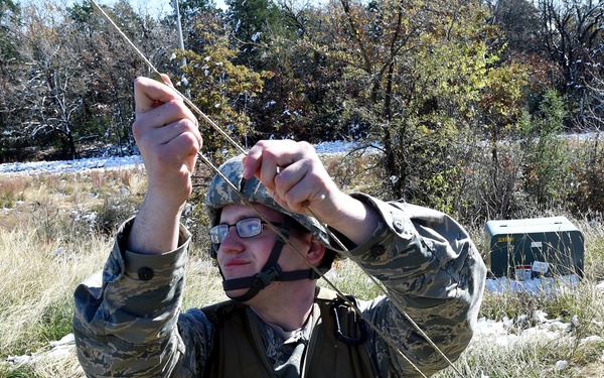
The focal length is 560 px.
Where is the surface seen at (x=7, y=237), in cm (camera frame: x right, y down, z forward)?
(-383, 63, 729)

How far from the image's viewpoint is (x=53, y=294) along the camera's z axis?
17.3 ft

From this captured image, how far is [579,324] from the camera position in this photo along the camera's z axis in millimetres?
4129

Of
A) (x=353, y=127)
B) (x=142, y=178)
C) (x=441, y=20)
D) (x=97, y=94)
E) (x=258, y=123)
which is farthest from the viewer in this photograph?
(x=97, y=94)

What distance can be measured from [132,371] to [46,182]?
68.2 feet

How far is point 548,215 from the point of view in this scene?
8922mm

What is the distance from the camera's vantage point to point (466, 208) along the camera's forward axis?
909cm

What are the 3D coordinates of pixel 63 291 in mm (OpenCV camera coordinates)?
(-2262, 976, 5316)

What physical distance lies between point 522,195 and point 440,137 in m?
2.13

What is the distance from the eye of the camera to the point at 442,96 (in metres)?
9.04

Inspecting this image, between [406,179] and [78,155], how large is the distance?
26910 mm

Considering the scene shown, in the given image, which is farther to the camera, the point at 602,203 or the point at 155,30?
the point at 155,30

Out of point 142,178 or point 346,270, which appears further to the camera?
point 142,178

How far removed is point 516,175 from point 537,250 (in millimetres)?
4265

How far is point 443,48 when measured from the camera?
870 cm

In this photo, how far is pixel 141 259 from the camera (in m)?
1.46

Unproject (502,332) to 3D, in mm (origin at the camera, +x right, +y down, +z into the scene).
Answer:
(1576, 1122, 4391)

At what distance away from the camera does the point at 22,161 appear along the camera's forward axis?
32688 mm

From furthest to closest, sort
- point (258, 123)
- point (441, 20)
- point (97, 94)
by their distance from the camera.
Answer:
point (97, 94) > point (258, 123) > point (441, 20)

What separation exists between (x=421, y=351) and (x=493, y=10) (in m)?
27.7

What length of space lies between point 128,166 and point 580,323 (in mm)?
20057

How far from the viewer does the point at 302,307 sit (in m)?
2.04

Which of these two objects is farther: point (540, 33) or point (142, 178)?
point (540, 33)
